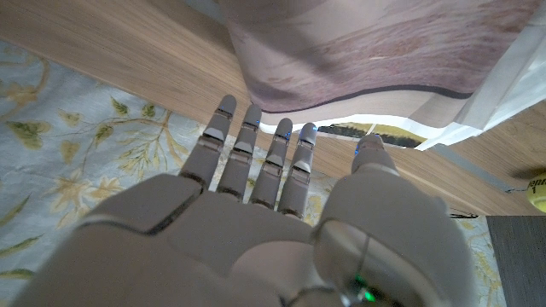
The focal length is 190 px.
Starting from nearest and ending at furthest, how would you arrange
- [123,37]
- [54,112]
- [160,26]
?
[160,26] < [123,37] < [54,112]

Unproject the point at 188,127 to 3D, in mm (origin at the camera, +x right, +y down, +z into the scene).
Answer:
(-194, -67, 420)

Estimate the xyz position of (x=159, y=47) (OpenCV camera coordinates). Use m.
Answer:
(-0.157, -0.140, 0.255)

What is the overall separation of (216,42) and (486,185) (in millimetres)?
572

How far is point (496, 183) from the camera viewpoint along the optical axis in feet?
1.26

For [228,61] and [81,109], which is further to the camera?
[81,109]

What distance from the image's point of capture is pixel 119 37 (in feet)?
0.83

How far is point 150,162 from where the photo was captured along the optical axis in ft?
1.25

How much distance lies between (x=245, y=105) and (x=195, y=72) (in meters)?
0.09

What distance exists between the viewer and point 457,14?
14.2cm

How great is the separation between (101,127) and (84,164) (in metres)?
0.07

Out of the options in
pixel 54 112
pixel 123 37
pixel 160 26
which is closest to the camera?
pixel 160 26

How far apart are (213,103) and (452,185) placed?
54.7 centimetres

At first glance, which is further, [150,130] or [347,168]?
[347,168]

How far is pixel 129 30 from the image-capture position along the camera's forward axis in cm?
24.1

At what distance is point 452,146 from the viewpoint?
0.31 meters

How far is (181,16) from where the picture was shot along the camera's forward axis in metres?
0.21

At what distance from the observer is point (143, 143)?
38.0 centimetres

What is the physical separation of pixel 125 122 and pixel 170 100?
0.10 meters

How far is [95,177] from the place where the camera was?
34.2 cm

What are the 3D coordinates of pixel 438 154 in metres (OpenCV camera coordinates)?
(0.289, -0.009, 0.338)

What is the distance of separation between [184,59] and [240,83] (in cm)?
8.0

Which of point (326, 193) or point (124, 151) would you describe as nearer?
point (124, 151)
